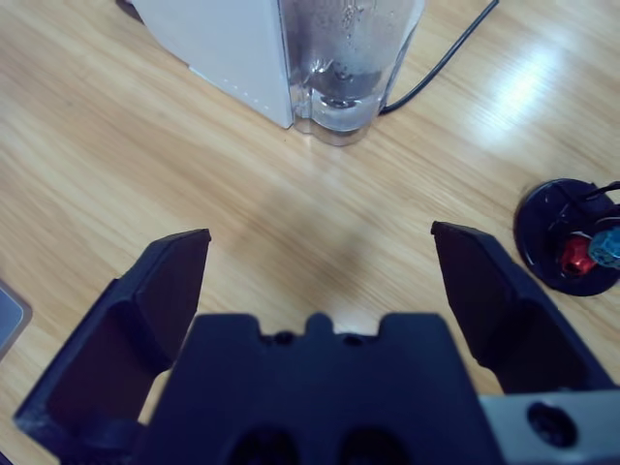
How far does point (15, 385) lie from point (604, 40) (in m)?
0.703

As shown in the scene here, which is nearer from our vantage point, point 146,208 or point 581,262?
point 581,262

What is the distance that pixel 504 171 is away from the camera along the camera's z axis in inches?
11.07

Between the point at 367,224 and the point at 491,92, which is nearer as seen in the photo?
the point at 367,224

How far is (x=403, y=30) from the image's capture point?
0.576 feet

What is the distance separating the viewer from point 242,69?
23.5 centimetres

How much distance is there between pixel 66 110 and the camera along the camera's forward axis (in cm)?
28.7

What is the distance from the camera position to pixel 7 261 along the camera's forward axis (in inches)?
10.13

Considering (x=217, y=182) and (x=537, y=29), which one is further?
(x=537, y=29)

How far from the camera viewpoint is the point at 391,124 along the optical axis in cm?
28.9

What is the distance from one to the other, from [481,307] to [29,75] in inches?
18.32

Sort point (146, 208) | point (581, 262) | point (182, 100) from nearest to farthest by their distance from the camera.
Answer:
point (581, 262)
point (146, 208)
point (182, 100)

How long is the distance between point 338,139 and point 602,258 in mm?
231

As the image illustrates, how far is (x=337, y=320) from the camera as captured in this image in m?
0.252

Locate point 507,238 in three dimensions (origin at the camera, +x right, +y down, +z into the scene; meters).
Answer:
(0.177, -0.007, 0.269)

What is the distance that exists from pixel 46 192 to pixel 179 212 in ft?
0.434

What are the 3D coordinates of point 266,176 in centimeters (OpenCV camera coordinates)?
(-4.9, -6.7, 27.7)

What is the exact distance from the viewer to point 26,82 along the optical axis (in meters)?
0.293

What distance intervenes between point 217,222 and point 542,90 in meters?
0.363

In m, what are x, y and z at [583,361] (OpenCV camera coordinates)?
(0.058, 0.025, 0.061)

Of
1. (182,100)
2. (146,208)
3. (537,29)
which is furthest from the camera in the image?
(537,29)

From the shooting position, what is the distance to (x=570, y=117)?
294 mm

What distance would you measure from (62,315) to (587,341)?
46.7 cm
